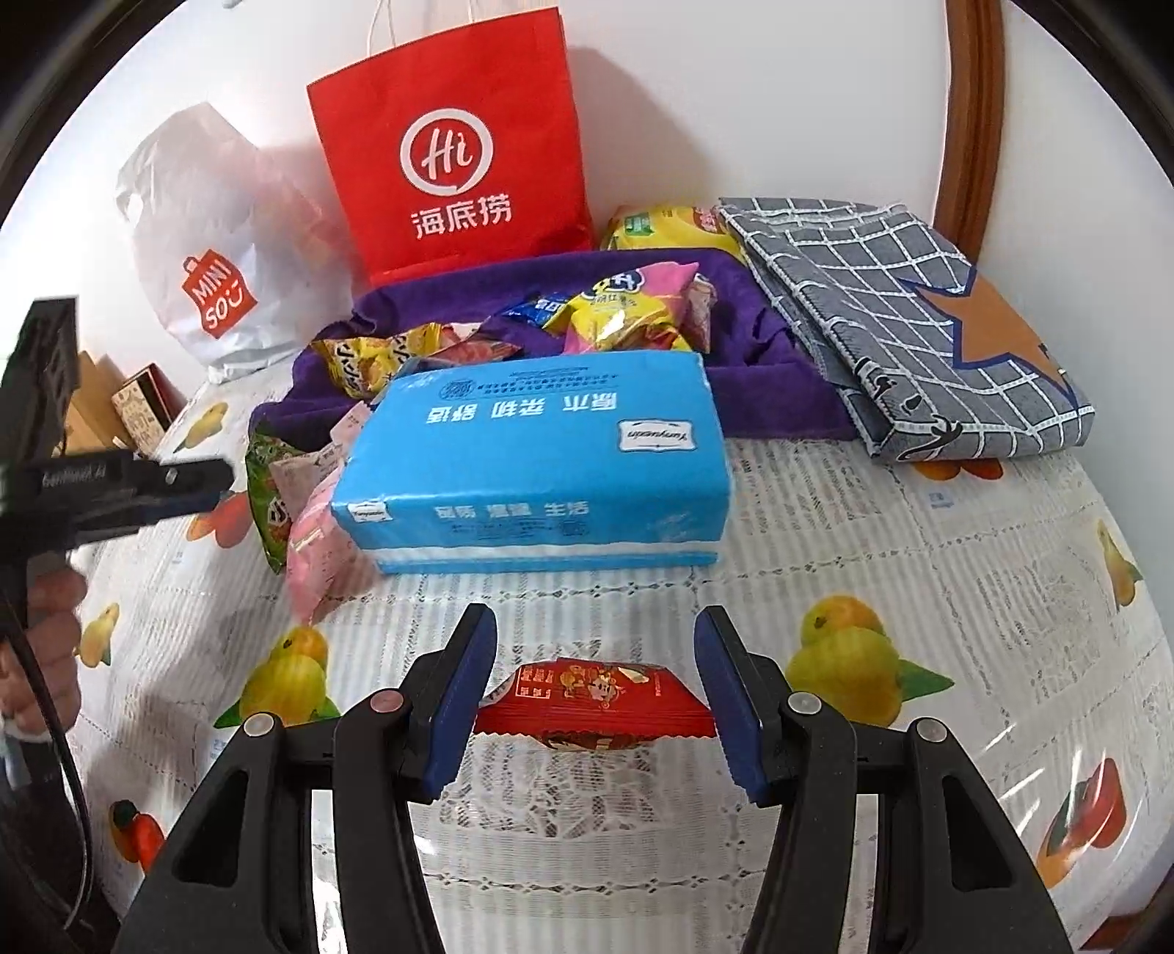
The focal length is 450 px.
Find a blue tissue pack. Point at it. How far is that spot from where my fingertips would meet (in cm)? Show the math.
Where the fingertips would meet: pixel (600, 624), depth ≈ 12.9 cm
Blue tissue pack: pixel (585, 461), depth ≈ 15.5 cm
Ahead = object depth - fingertip depth = 15.5 - 12.9 = 2.6 cm
Right of the fingertips ≈ -0.5 cm
Down from the fingertips ≈ -4.9 cm
Distance = √(ahead² + right² + down²) = √(2.6² + (-0.5)² + (-4.9)²) = 5.6 cm
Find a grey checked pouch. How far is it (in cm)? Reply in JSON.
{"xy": [935, 365], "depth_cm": 23.4}
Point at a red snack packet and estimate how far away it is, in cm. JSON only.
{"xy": [569, 704], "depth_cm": 9.9}
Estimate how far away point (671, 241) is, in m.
0.365
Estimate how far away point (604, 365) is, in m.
0.187
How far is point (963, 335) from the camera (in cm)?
26.3
